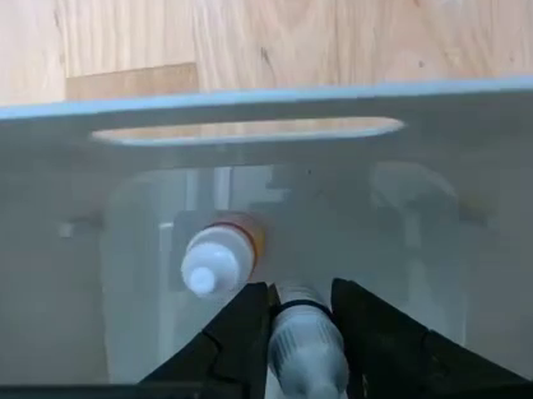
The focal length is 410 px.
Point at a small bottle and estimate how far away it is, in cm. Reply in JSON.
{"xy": [225, 247], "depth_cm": 9.8}
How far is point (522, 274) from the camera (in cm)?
11.4
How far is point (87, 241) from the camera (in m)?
0.131
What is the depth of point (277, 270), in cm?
13.5
